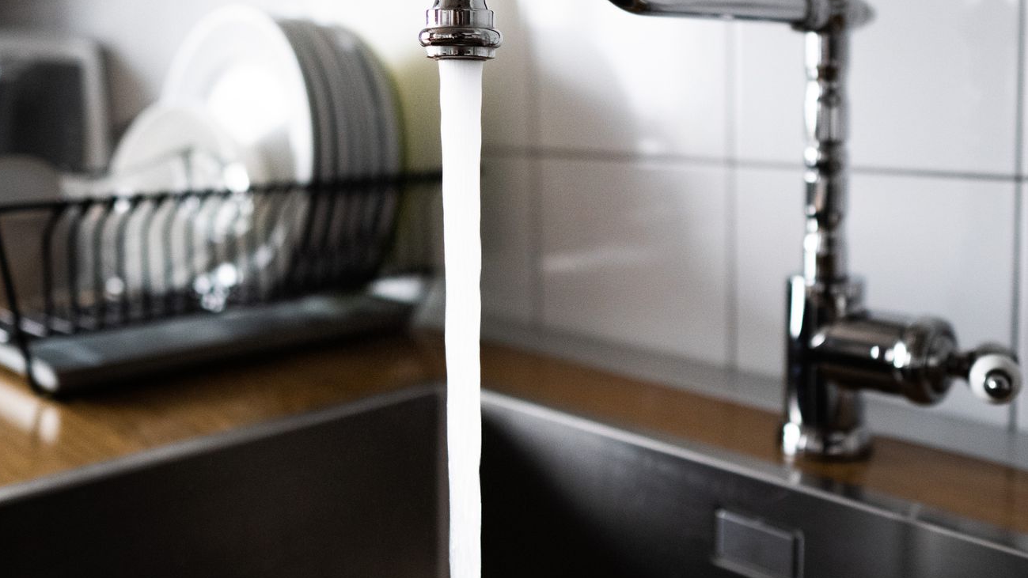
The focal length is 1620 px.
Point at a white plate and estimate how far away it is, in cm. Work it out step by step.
Pixel: (259, 112)
Endpoints: (221, 8), (290, 269)
Size in the image = √((290 - 221)² + (269 - 8)²) = 270 px
True size ≈ 21.4 cm
Distance = focal length · true size / size in the image = 1620 · 21.4 / 270 = 128.4 cm
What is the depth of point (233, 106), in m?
1.315
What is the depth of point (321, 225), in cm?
124.6
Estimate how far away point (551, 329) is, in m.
1.275
